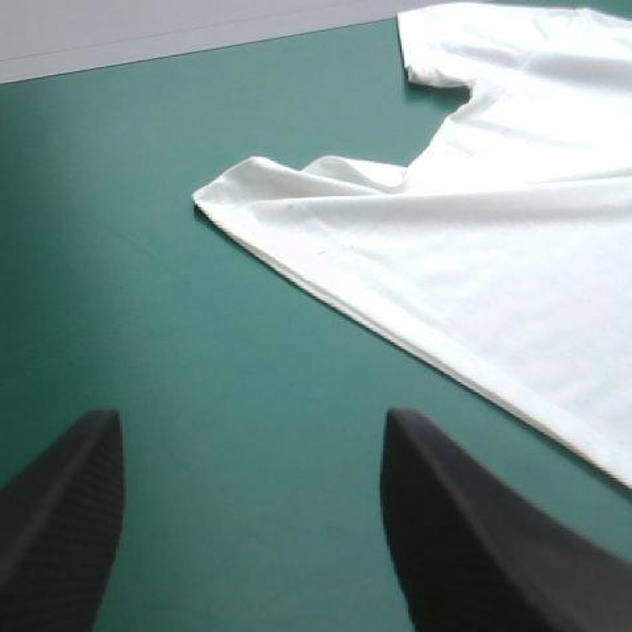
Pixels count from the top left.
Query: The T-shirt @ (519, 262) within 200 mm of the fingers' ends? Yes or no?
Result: no
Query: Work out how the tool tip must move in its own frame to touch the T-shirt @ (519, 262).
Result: right 196 mm, down 81 mm, forward 344 mm
